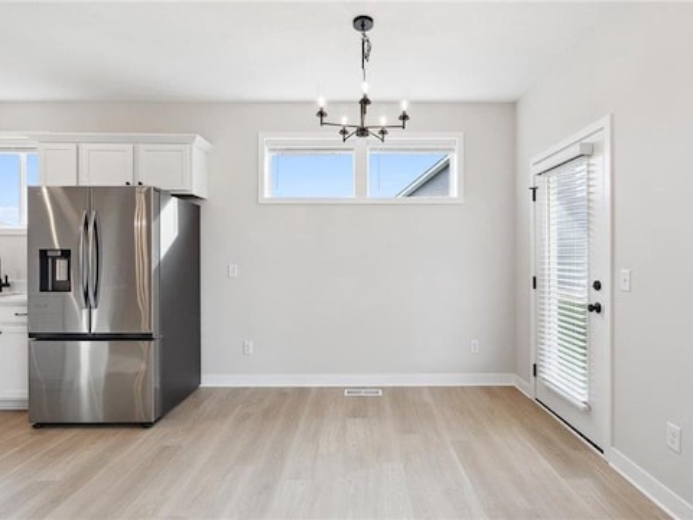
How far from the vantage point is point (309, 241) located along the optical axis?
4366 millimetres

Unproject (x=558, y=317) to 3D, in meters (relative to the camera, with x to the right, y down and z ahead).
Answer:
(1.65, 0.44, 3.35)

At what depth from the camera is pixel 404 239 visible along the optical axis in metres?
4.34

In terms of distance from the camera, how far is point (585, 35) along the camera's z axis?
2.94m

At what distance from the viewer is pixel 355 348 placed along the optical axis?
4.36m

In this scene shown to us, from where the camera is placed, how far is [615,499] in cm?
224

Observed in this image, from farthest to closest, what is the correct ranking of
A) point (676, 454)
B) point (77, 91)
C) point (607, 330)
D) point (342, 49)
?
point (77, 91), point (342, 49), point (607, 330), point (676, 454)

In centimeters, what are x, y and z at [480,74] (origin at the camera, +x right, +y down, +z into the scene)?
(112, -155, 363)

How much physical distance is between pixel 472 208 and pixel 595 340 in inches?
74.5

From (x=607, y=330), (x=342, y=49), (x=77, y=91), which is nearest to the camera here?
(x=607, y=330)

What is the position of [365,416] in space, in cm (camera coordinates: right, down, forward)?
(16, 125, 350)

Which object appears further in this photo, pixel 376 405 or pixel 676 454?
pixel 376 405

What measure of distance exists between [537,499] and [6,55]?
15.4 ft

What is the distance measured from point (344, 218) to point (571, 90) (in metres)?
2.21

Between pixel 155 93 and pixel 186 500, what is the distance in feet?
11.4

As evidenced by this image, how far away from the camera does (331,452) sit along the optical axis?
2.86m

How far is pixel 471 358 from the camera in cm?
431

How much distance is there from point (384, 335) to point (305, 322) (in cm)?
80

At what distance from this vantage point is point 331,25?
9.49ft

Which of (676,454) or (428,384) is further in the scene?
(428,384)

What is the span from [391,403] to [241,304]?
1.74 m

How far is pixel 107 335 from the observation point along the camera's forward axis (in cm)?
342

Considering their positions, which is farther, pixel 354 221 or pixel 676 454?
pixel 354 221
